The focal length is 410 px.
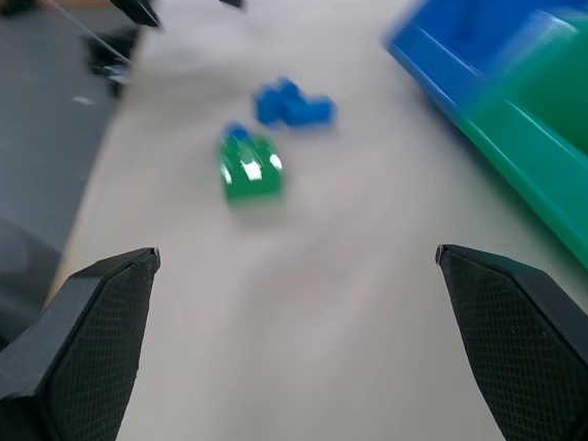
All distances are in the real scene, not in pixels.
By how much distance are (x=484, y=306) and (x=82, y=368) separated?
0.244ft

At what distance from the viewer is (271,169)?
21.7 cm

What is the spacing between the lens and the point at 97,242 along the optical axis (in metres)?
0.20

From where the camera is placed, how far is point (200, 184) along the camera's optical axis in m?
0.23

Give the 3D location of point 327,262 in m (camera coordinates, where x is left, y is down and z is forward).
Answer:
(-0.015, 0.019, 0.186)

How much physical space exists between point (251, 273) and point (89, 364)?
11.9 cm

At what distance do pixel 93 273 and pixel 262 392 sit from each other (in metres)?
0.09

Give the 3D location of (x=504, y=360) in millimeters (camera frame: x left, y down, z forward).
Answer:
(-39, 26, 75)

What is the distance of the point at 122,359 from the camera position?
7.6 centimetres

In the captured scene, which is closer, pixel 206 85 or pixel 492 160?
pixel 492 160

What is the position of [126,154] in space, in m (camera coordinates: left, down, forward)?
(0.103, -0.040, 0.248)

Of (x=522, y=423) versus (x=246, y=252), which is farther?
(x=246, y=252)

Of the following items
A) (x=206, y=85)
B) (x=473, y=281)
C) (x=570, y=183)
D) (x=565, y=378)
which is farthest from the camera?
(x=206, y=85)

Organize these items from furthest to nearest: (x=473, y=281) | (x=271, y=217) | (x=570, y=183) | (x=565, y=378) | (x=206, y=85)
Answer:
(x=206, y=85), (x=271, y=217), (x=570, y=183), (x=473, y=281), (x=565, y=378)

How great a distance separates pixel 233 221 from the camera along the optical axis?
0.21 m

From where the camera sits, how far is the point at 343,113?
11.15 inches

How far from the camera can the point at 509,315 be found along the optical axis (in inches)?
2.93

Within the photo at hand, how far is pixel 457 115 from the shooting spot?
0.22 metres

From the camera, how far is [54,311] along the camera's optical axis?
0.06 m

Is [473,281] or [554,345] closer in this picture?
[554,345]

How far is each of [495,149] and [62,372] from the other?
20.1cm

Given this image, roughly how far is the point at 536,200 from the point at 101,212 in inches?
8.17
